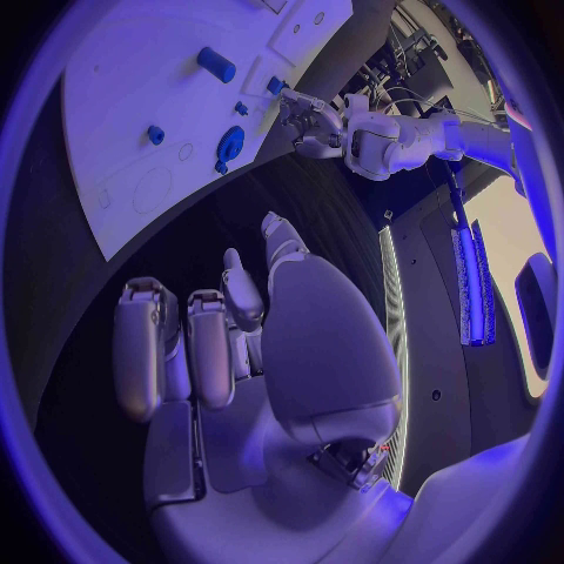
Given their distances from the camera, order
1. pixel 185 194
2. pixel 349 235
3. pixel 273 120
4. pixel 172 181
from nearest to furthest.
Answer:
pixel 172 181 < pixel 185 194 < pixel 273 120 < pixel 349 235

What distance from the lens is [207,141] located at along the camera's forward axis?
193mm

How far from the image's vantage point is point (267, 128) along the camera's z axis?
31.1 cm

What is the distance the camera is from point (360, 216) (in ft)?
6.785

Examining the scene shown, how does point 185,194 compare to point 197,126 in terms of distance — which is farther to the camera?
point 185,194

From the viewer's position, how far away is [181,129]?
13.6 cm

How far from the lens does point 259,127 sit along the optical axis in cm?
28.1

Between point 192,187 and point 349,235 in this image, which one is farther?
point 349,235

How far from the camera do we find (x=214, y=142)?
0.209 meters

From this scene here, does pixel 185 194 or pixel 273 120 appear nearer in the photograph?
pixel 185 194

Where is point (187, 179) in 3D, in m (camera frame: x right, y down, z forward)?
(-0.149, -0.136, 0.218)

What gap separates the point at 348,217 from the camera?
1.647 m

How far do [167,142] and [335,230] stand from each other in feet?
4.299

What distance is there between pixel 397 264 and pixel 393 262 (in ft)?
0.335

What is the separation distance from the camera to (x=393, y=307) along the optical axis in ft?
5.781

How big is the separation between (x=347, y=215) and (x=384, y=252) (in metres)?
1.300

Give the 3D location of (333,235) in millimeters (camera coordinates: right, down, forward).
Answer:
(451, -295, 1208)

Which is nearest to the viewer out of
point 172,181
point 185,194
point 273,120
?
point 172,181

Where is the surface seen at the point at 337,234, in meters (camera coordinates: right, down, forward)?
(0.523, -0.324, 1.284)

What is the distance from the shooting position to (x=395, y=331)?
5.101 feet

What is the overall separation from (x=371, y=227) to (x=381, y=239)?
0.343 meters

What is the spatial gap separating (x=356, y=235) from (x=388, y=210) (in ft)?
4.864

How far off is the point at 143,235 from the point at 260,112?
0.279 metres
